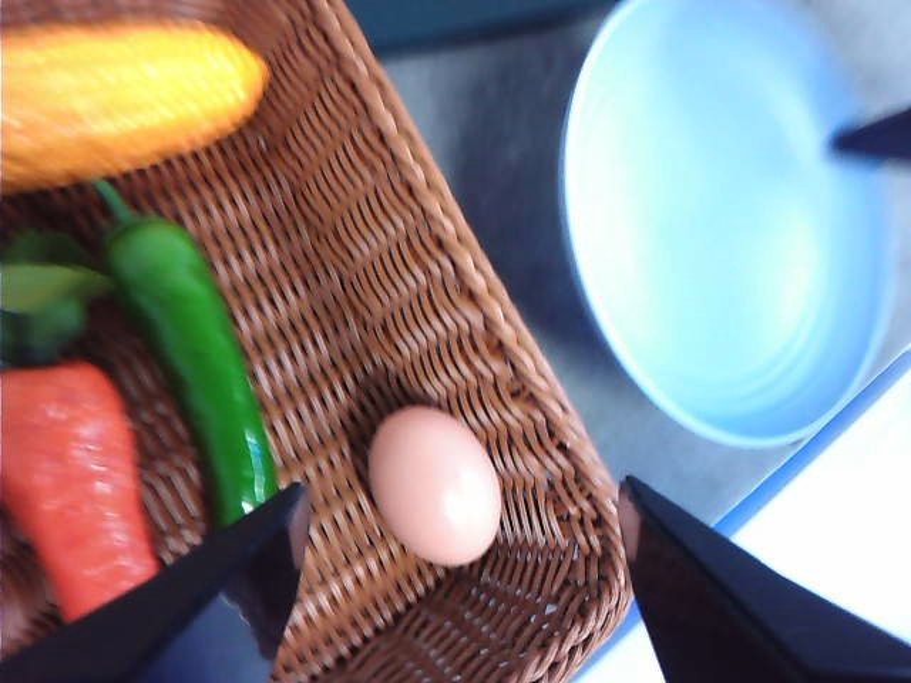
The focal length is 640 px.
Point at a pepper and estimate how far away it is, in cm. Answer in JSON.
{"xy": [192, 357], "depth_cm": 20.9}
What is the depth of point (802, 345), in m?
0.386
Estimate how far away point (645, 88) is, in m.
0.363
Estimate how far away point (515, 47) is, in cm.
34.7
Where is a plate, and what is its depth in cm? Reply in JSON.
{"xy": [712, 214], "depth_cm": 37.4}
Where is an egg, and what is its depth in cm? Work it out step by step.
Position in the image: (434, 485)
Edges: (397, 411), (472, 561)
Size in pixels = sqrt((472 - 397)^2 + (561 - 411)^2) = 168 px
Actual size ≈ 6.0 cm
Depth = focal length * actual size / size in pixels = 640 * 6.0 / 168 = 22.9 cm
